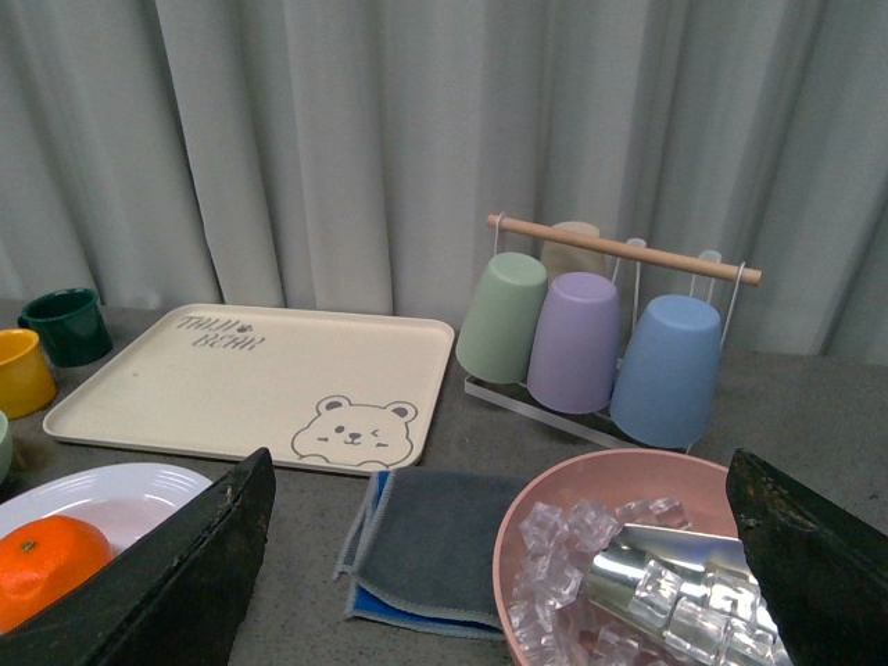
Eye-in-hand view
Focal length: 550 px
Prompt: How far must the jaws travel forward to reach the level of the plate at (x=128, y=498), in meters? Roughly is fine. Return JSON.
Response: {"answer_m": 0.24}

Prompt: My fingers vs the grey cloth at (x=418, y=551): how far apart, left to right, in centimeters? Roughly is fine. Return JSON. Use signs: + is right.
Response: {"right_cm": -3}

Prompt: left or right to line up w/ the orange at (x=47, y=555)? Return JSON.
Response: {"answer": "left"}

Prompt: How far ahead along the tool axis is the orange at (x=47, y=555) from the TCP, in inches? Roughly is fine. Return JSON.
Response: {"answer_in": 6}

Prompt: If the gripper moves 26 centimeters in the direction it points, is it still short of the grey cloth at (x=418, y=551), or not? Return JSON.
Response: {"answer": false}

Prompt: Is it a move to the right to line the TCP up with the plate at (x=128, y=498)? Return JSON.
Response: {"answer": false}

